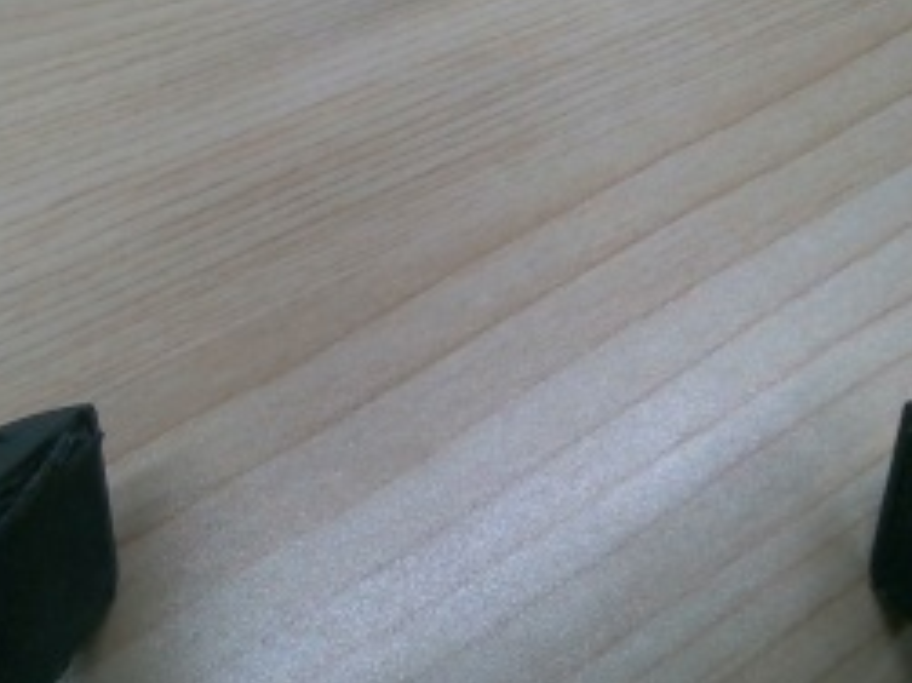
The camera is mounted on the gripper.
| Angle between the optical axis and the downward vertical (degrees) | 29 deg |
